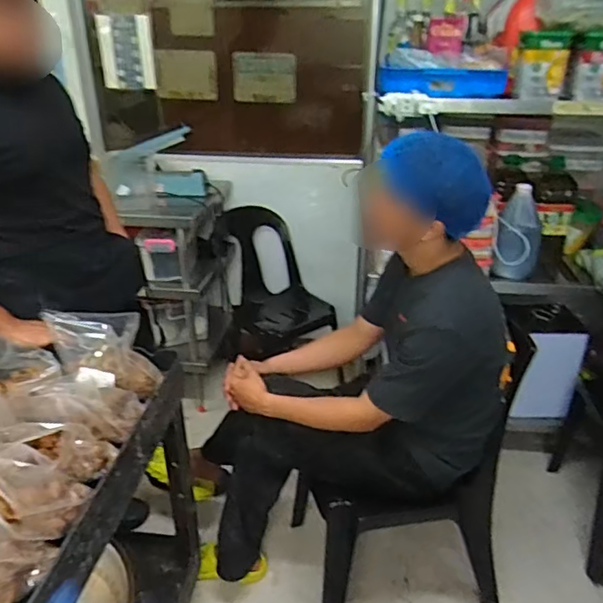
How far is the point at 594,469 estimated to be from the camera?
6.811 feet

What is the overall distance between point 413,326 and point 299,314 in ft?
4.594

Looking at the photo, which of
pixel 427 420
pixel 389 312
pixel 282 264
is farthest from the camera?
pixel 282 264

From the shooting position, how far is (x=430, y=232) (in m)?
1.113

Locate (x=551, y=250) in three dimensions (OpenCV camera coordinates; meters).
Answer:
(0.891, -0.181, 1.935)

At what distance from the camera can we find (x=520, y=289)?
1885 millimetres

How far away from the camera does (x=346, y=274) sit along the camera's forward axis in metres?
2.557

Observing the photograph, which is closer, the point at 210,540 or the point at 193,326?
the point at 210,540

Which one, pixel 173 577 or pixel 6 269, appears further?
pixel 173 577

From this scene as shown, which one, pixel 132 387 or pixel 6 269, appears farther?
pixel 6 269

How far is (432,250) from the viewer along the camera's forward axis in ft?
3.750

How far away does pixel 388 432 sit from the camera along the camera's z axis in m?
1.240

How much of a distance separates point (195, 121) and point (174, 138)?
537 millimetres

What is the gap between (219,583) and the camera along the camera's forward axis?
1.624 m

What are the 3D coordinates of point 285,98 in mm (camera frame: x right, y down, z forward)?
(-68, -874, 2342)

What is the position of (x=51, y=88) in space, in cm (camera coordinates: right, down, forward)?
(-60.6, -51.5, 131.9)

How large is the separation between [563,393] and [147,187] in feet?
5.780

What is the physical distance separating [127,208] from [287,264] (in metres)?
0.833

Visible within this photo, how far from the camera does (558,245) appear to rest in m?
1.912

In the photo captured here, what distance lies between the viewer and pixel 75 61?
2.349 metres

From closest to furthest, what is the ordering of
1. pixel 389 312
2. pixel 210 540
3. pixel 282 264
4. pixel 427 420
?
pixel 427 420, pixel 389 312, pixel 210 540, pixel 282 264

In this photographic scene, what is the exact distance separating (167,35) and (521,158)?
5.026 feet

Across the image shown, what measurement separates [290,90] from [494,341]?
1540 mm
